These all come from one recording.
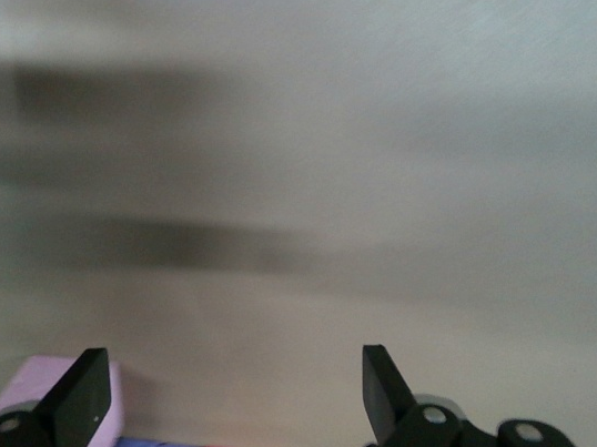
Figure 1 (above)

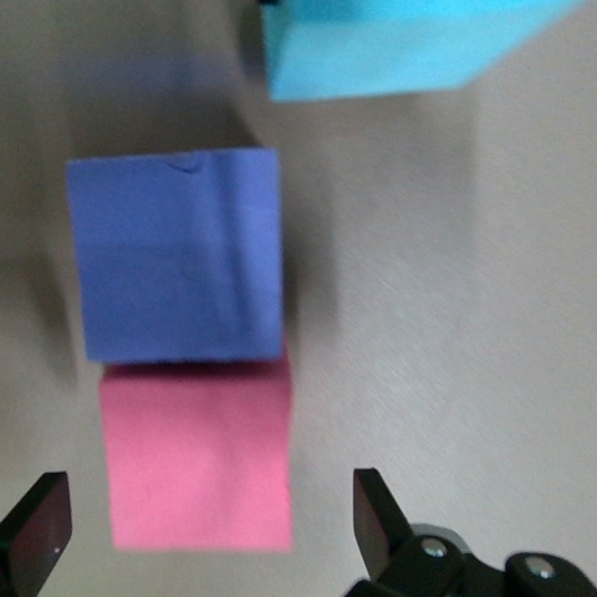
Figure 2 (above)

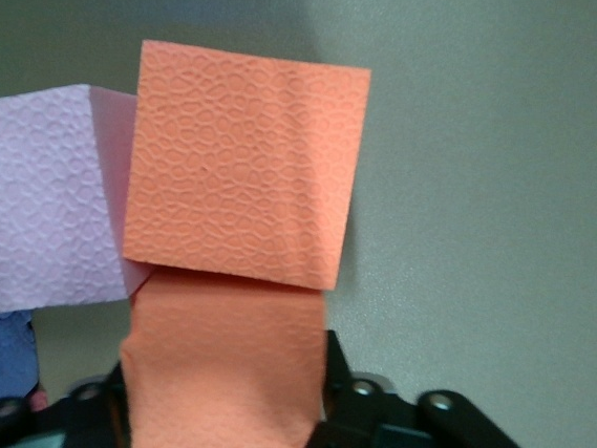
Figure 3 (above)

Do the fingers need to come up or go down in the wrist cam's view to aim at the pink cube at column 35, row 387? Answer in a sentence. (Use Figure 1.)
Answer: Go down.
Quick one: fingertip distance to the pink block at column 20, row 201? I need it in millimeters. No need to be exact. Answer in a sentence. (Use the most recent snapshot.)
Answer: That's about 98 millimetres.
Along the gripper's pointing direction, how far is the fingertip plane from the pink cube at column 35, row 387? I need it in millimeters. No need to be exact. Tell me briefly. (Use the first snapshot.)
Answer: Around 106 millimetres to go.
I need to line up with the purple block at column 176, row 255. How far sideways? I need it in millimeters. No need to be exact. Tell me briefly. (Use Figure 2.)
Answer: 8 millimetres to the left, approximately.
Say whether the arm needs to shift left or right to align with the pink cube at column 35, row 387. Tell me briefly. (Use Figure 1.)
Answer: Left, I think.
